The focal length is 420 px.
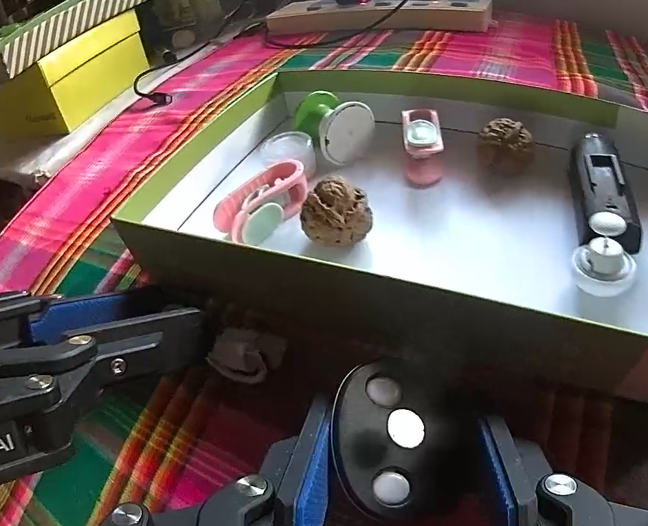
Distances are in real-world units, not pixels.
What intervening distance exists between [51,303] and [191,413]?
68 mm

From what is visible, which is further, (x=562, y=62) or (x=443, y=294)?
(x=562, y=62)

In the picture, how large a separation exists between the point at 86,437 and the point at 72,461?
13 millimetres

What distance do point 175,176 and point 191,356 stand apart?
0.102 meters

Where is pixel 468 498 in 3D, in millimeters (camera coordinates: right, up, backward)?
(39, -67, -101)

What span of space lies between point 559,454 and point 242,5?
2.134 feet

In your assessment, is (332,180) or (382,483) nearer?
(382,483)

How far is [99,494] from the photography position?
12.4cm

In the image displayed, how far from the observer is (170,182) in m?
0.196

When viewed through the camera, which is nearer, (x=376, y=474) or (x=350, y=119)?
(x=376, y=474)

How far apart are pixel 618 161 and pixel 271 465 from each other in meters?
0.182

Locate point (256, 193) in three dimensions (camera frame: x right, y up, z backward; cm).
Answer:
(-3.2, 3.2, -19.6)

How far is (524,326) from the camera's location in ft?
0.338

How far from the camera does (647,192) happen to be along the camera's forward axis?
6.51 inches

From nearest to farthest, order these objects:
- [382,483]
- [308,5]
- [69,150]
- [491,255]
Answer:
[382,483], [491,255], [69,150], [308,5]

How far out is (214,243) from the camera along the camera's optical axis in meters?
0.141

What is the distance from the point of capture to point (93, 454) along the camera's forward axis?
5.35 inches

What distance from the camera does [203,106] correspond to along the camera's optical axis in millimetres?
327

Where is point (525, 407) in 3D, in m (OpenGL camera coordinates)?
(0.062, -0.045, -0.116)

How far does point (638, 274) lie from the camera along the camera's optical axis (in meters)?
0.136

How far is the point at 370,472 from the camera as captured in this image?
97 mm

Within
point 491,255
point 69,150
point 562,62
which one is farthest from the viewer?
point 69,150

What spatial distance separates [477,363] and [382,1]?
0.430 metres
